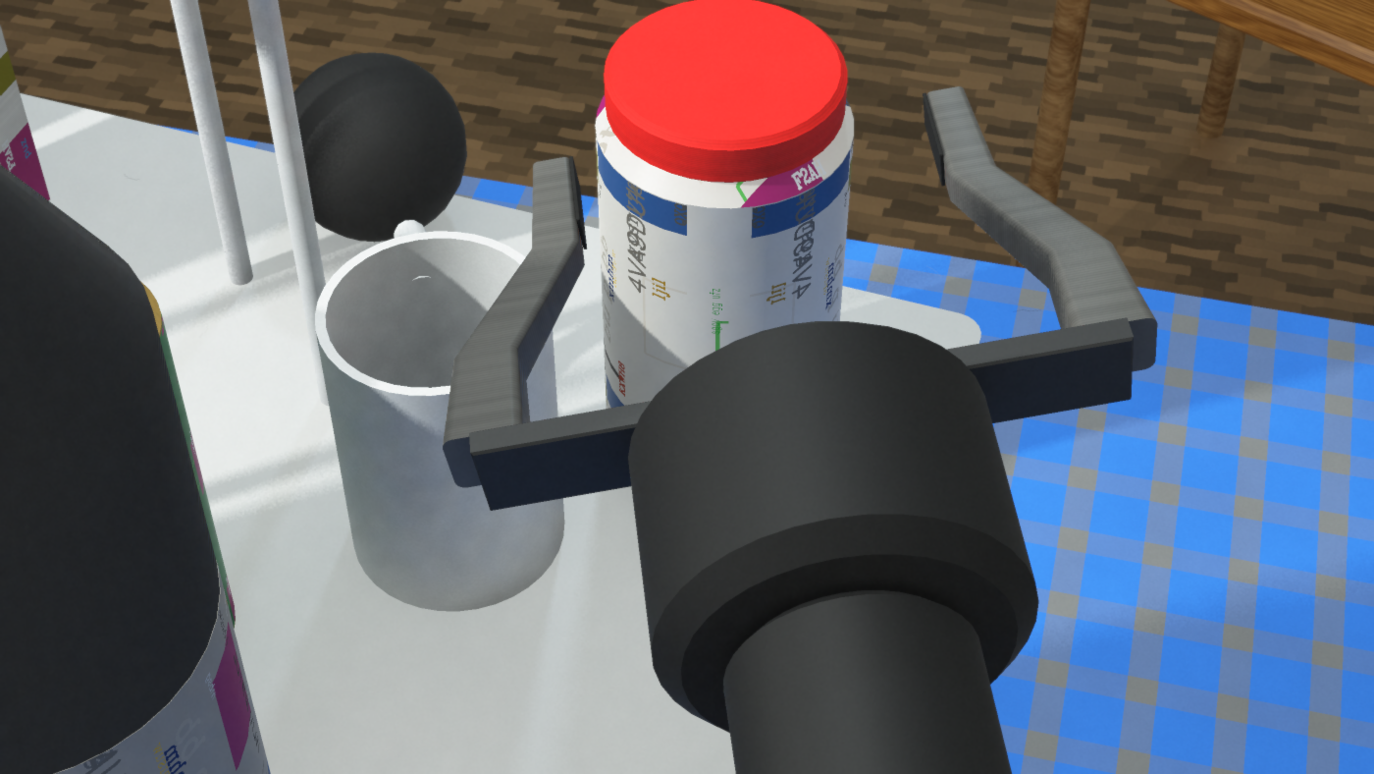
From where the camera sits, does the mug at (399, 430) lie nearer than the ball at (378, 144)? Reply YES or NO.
YES
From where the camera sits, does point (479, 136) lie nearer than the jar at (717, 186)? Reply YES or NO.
NO
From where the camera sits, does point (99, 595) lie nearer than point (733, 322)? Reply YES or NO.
YES
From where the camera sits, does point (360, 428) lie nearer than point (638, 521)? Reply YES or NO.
NO
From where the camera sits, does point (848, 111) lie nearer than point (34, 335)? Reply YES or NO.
NO
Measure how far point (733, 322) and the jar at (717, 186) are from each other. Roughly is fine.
About 5 cm apart.
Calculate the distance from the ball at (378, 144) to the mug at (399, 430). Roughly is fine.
The distance is about 16 cm.
